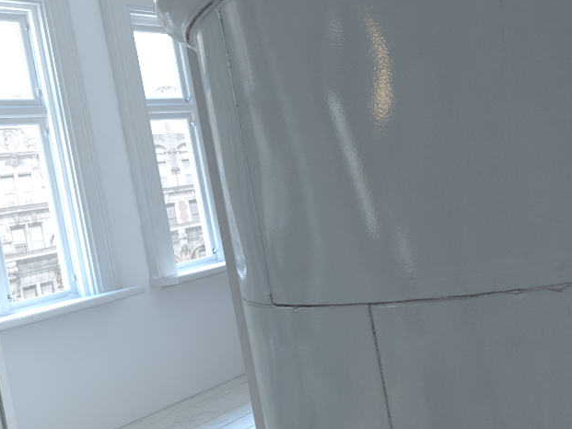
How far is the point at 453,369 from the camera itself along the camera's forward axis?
0.69 m

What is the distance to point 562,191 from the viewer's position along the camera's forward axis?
2.14 feet

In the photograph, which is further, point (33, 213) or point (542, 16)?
point (33, 213)

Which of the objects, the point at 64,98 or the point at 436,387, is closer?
the point at 436,387

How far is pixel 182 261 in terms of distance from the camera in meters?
5.13

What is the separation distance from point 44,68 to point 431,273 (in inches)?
158

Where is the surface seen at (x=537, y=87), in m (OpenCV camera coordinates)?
(0.19, -0.10, 0.65)

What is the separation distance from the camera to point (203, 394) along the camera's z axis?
4.91 meters

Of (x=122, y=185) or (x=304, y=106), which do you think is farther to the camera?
(x=122, y=185)

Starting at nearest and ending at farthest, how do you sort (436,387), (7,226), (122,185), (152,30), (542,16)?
(542,16)
(436,387)
(7,226)
(122,185)
(152,30)

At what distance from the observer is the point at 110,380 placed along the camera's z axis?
4417 millimetres

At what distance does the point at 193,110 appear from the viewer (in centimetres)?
534

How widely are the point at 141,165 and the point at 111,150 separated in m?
0.19

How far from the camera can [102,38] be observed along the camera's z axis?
473 centimetres

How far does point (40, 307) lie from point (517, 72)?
3.83 meters

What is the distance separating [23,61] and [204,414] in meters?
2.15

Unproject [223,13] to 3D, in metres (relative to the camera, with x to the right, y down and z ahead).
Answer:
(-0.06, -0.20, 0.82)

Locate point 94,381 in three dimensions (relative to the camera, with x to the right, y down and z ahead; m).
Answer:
(-1.03, 0.90, 4.33)

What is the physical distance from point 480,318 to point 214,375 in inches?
179

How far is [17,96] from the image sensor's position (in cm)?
428

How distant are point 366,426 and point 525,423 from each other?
0.14 m

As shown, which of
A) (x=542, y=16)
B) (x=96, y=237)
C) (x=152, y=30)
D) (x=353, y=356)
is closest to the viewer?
(x=542, y=16)

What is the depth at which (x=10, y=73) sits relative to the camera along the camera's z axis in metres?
4.27
